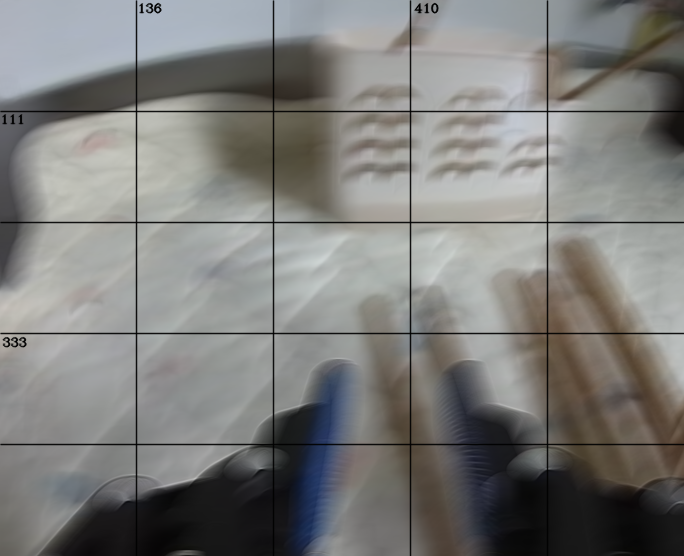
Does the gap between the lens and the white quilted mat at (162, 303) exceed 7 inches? Yes
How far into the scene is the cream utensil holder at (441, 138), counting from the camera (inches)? 12 inches
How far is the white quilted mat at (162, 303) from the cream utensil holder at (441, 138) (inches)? 9 inches
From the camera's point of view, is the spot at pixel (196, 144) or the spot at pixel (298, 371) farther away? The spot at pixel (196, 144)
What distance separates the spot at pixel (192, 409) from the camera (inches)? 9 inches
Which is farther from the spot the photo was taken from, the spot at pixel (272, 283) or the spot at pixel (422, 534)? The spot at pixel (272, 283)
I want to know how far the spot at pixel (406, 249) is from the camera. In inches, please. 13 inches
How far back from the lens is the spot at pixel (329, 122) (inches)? 11 inches
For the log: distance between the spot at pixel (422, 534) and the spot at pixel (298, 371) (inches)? 4 inches
